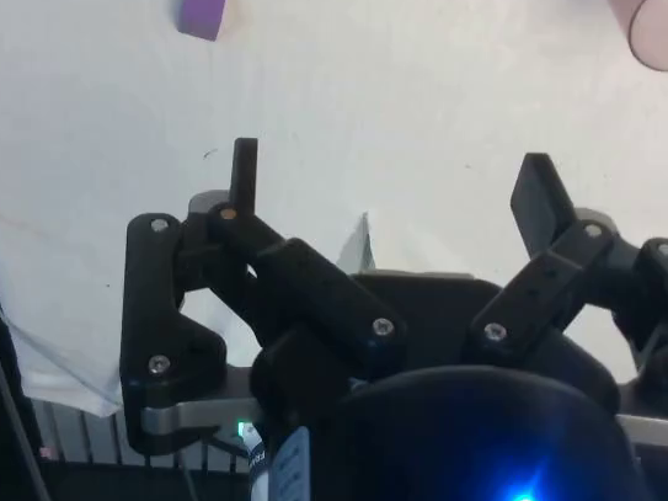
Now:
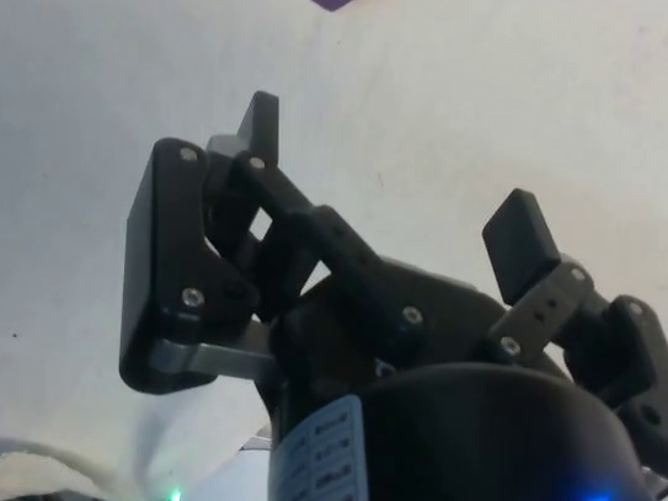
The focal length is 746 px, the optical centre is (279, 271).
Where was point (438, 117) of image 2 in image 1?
[315, 89]
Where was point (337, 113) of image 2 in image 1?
[247, 102]
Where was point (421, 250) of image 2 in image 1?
[347, 179]
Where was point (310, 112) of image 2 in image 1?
[229, 105]
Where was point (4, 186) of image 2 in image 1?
[65, 192]
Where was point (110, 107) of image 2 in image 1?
[107, 131]
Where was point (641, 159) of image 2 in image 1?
[475, 82]
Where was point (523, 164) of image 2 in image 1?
[390, 105]
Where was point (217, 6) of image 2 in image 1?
[145, 57]
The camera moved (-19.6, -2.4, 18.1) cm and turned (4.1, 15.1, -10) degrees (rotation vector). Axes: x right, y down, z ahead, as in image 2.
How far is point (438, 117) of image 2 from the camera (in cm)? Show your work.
Match in image 1: (315, 89)
Lens distortion: small
With the camera's turn undone = (315, 89) rotated by (-4.1, -15.1, 10) degrees = (145, 134)
Parallax in x = 145 − 438 = -293 px
Pixels from centre = 145 − 279 = -134 px
Depth = (focal length × move right − pixels from centre × move ahead) / parallax = (746 × (-19.6) − (-134) × 18.1) / (-293) = (-14621.6 − (-2425.4)) / (-293) = -12196.2 / (-293) = 41.6 cm
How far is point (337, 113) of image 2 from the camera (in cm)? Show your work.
Match in image 1: (247, 102)
Lens distortion: small
With the camera's turn undone = (247, 102) rotated by (-4.1, -15.1, 10) degrees = (73, 131)
Parallax in x = 73 − 337 = -264 px
Pixels from centre = 73 − 279 = -206 px
Depth = (focal length × move right − pixels from centre × move ahead) / parallax = (746 × (-19.6) − (-206) × 18.1) / (-264) = (-14621.6 − (-3728.6)) / (-264) = -10893 / (-264) = 41.3 cm
